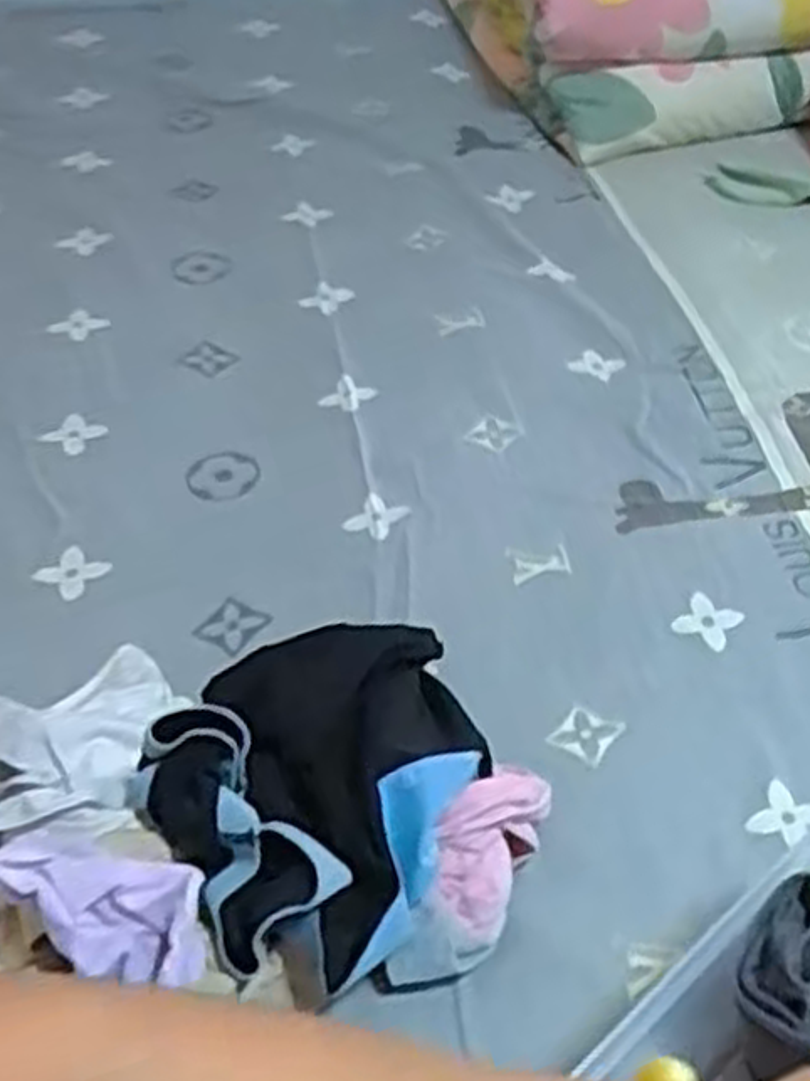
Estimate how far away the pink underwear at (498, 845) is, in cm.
62.1
